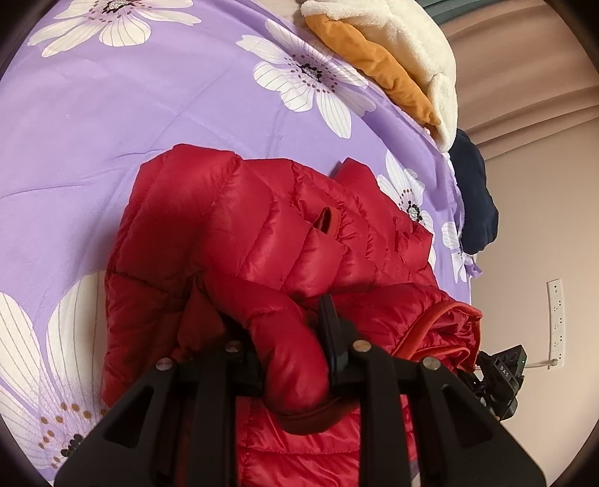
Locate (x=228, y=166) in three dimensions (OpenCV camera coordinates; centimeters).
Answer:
(-3.8, -4.1, 11.2)

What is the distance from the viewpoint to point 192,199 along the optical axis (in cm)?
9.9

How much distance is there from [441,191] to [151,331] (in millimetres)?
553

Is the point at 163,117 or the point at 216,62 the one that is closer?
the point at 163,117

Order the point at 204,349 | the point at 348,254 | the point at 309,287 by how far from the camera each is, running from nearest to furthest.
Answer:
1. the point at 204,349
2. the point at 309,287
3. the point at 348,254

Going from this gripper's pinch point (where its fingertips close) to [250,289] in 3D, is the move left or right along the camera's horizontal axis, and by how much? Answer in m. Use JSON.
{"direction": "left", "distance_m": 0.021}

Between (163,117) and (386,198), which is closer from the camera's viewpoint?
(163,117)

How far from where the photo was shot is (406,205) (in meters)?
0.384

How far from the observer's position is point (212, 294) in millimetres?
94

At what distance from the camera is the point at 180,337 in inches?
3.56

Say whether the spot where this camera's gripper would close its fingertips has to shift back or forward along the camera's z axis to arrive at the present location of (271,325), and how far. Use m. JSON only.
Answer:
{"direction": "back", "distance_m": 0.049}

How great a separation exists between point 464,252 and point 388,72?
50.6 cm

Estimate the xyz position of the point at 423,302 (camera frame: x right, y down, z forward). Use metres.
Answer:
(0.076, 0.035, 0.124)

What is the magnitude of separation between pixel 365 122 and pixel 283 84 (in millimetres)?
170

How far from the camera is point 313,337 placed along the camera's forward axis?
85 millimetres

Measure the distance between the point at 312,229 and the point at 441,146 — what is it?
0.408 metres

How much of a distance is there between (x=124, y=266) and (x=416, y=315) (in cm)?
15.6

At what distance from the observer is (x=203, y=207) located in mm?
103

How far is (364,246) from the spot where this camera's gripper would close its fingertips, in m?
0.084

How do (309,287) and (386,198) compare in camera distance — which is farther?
(386,198)

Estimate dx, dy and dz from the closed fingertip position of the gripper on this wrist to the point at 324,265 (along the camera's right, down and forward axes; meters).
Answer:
(0.015, -0.022, 0.008)

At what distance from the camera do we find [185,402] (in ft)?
0.198

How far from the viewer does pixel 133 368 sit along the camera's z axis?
78mm

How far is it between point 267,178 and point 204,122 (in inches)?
3.48

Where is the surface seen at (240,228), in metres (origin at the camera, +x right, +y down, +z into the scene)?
(-0.029, -0.008, 0.110)

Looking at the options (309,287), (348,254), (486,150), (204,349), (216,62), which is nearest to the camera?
(204,349)

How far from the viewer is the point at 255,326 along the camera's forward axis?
8.2cm
